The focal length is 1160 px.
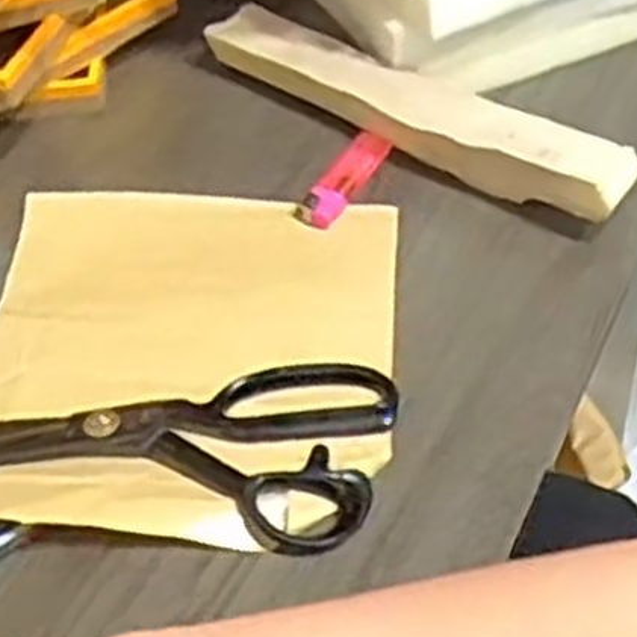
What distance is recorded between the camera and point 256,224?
0.634m

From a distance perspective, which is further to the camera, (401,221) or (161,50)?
(161,50)

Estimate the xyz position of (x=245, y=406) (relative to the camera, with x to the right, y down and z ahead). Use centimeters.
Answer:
(-3.4, 4.1, 54.3)

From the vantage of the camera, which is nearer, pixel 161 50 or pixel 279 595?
pixel 279 595

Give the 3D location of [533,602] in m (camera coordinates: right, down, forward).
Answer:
(0.071, 0.094, 0.383)

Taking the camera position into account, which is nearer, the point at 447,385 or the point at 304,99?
the point at 447,385

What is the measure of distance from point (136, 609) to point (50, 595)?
3.7 cm

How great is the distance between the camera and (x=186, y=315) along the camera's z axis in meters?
0.586

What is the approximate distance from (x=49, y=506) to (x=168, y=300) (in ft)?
0.448

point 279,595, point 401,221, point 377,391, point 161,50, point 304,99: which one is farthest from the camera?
point 161,50

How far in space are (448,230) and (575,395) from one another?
136 mm

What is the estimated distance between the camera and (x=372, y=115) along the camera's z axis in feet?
2.173

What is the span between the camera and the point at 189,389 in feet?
1.822

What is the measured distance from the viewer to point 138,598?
19.17 inches

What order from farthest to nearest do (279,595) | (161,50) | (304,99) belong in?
(161,50)
(304,99)
(279,595)

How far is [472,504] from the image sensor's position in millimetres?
497

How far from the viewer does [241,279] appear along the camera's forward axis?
603 mm

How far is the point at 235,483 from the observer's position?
0.508 meters

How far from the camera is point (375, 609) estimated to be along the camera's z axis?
39.6 cm

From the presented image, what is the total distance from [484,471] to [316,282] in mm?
145

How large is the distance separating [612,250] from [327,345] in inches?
6.28

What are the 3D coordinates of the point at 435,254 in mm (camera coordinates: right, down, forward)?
(63, -34, 619)

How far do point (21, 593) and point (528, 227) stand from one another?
0.320 metres
